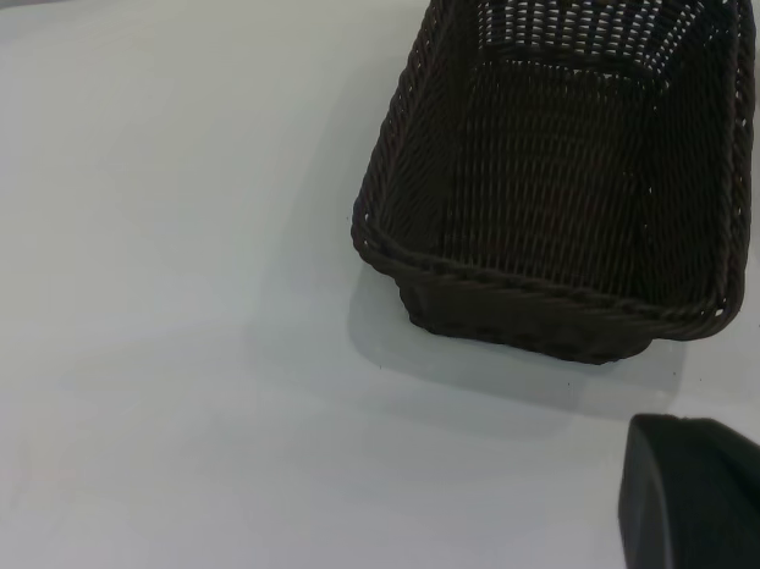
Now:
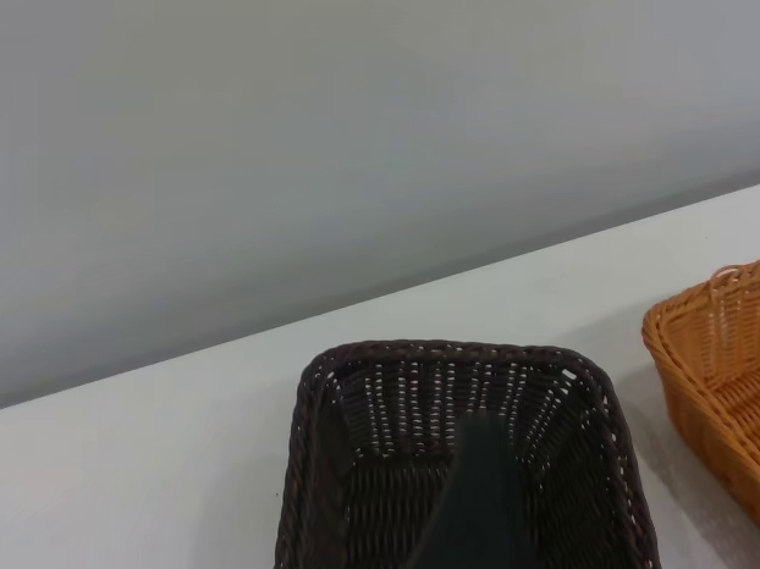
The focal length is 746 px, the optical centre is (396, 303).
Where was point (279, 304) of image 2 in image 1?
out of view
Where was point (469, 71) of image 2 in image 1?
out of view
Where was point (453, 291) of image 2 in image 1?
out of view
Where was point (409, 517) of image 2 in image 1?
[574, 84]
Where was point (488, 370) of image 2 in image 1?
out of view
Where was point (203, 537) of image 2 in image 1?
[384, 61]
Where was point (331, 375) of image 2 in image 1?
out of view
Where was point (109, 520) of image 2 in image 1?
[308, 31]
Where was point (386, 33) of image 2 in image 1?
out of view
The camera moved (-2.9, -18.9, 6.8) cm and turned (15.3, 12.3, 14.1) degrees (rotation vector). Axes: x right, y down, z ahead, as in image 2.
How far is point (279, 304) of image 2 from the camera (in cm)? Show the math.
In image 1: out of view, so can't triangulate
Depth ≈ 82.9 cm
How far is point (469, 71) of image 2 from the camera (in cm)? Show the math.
In image 1: out of view, so can't triangulate
Depth ≈ 69.7 cm
